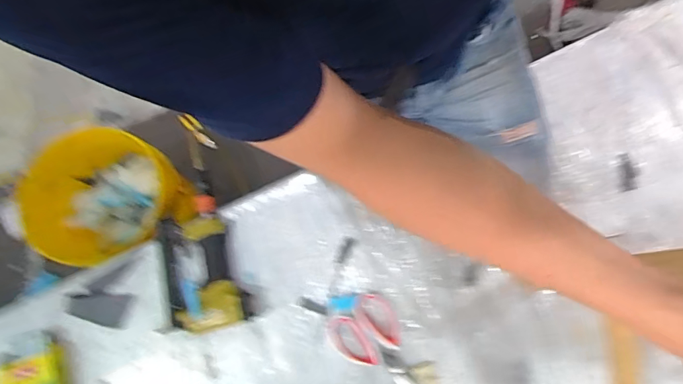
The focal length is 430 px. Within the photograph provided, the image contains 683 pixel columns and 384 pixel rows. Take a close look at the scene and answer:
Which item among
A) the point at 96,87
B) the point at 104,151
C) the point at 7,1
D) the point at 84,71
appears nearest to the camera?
the point at 7,1

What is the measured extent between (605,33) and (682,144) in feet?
0.801

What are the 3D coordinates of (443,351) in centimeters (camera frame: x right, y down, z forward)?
(16.1, 25.0, 66.3)

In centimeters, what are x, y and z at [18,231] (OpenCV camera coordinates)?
(-113.0, 13.7, 159.7)

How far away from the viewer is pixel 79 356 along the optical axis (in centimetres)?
72.6

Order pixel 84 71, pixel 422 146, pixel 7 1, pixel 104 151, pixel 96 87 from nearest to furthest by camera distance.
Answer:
pixel 7 1, pixel 84 71, pixel 422 146, pixel 104 151, pixel 96 87

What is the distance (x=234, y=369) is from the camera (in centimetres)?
69.0

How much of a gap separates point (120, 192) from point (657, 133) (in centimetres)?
133.0

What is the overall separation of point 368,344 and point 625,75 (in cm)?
66.7

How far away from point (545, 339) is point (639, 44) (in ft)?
1.906

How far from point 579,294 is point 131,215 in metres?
1.276

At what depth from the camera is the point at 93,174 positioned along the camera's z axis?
125.3 cm

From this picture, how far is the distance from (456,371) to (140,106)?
4.294ft

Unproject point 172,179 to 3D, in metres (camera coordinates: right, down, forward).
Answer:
(-0.419, -0.033, 1.104)

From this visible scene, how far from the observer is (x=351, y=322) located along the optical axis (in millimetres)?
679

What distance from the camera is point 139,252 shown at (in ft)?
2.557

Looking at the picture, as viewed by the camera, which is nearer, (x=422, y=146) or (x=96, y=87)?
(x=422, y=146)

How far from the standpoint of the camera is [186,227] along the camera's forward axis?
2.295 ft

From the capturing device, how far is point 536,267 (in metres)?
0.250

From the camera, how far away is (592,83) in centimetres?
74.0

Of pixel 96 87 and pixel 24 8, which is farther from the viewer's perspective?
pixel 96 87

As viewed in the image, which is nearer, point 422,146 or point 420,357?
point 422,146

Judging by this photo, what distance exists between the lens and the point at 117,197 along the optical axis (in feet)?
4.174
